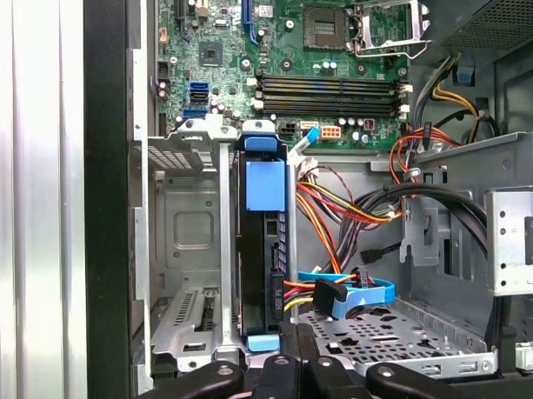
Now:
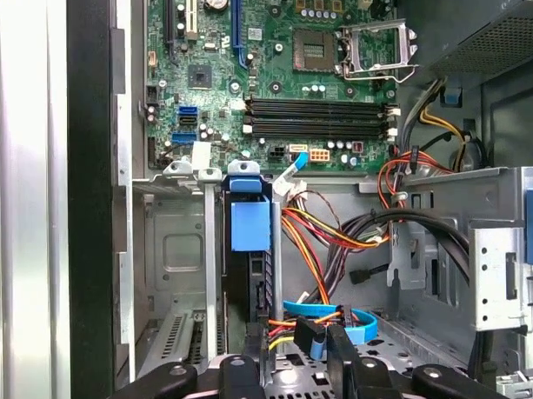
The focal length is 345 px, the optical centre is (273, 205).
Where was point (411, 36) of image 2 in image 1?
[424, 12]
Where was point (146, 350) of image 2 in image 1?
[158, 321]
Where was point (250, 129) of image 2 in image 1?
[262, 104]
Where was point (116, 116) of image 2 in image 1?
[132, 72]
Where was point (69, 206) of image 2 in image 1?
[85, 159]
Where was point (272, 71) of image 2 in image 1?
[283, 49]
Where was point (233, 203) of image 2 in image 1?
[248, 162]
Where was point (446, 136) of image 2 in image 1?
[459, 114]
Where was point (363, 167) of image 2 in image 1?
[375, 145]
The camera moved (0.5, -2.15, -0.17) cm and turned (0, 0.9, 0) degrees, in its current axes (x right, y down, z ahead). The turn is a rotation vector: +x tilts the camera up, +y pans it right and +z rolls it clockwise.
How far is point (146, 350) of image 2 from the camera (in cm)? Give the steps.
Same point in image 1: (158, 321)
Lens distortion: small
Corrected for the turn = (158, 321) rotated by (0, -0.9, 0) degrees = (152, 322)
Disparity in y = 322 − 350 = -28 px
Pixels from centre = 322 − 205 = 117 px
Depth = (focal length × move down − pixels from centre × move ahead) / disparity = (345 × (-2.15) − 117 × (-0.17)) / (-28) = (-741.75 − (-19.89)) / (-28) = -721.86 / (-28) = 25.8 cm
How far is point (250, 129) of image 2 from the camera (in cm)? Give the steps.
Same point in image 1: (262, 104)
Lens distortion: small
Corrected for the turn = (262, 104) rotated by (0, -0.9, 0) degrees = (257, 104)
Disparity in y = 104 − 129 = -25 px
Pixels from centre = 104 − 205 = -101 px
Depth = (focal length × move down − pixels from centre × move ahead) / disparity = (345 × (-2.15) − (-101) × (-0.17)) / (-25) = (-741.75 − 17.17) / (-25) = -758.92 / (-25) = 30.4 cm
